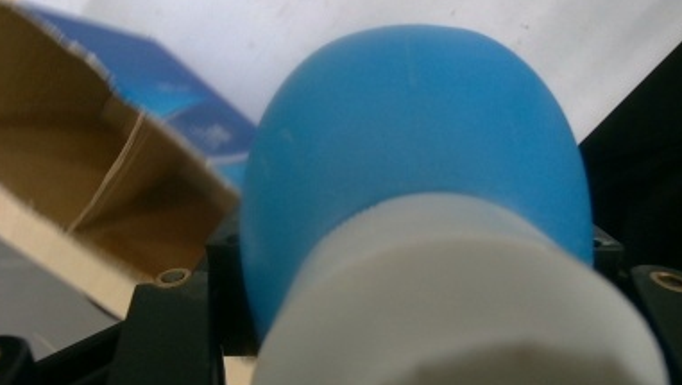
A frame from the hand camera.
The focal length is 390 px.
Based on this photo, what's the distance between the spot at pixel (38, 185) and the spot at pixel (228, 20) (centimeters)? 21.0 centimeters
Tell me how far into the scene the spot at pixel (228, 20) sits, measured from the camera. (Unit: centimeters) 36.8 centimeters
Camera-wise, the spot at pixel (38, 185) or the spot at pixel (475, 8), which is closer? The spot at pixel (38, 185)
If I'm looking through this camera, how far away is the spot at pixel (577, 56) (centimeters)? 36.0 centimeters
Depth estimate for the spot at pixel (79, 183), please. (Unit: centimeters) 30.0 centimeters
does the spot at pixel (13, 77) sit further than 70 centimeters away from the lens Nope
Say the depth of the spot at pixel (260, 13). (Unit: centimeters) 36.5 centimeters
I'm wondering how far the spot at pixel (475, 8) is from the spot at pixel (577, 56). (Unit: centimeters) 10.9 centimeters
